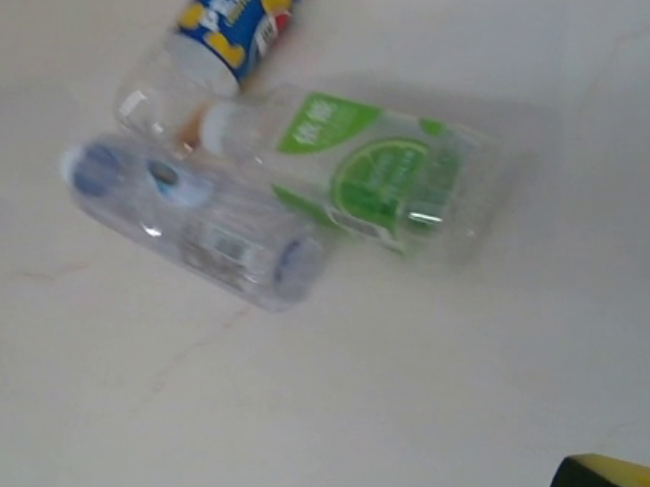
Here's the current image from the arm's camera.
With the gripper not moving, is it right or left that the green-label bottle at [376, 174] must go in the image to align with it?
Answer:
left
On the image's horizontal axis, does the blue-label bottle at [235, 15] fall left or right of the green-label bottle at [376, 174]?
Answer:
left
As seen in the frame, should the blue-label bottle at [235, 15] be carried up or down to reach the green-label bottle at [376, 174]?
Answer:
down
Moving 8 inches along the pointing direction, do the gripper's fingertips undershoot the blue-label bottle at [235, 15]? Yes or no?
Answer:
yes
